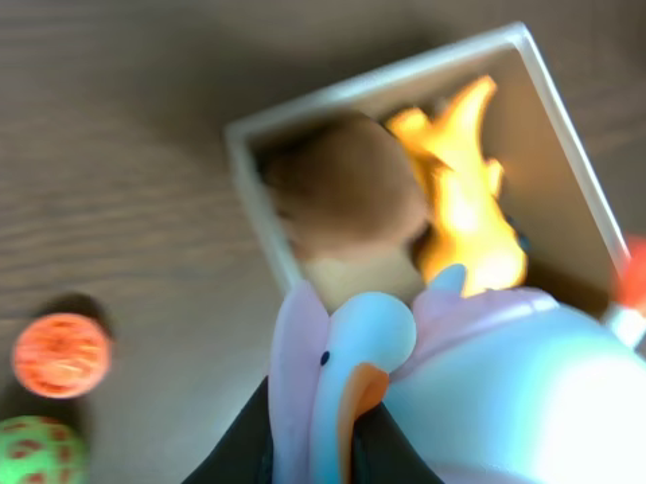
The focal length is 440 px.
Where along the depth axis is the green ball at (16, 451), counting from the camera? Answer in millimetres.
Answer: Looks like 233 millimetres.
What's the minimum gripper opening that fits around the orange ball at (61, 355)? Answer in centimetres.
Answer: I'd estimate 5.7 centimetres.
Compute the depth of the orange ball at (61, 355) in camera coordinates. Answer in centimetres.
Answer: That's 26.9 centimetres.
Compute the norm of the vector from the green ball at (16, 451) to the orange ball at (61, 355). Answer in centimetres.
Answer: Close to 5.6 centimetres.
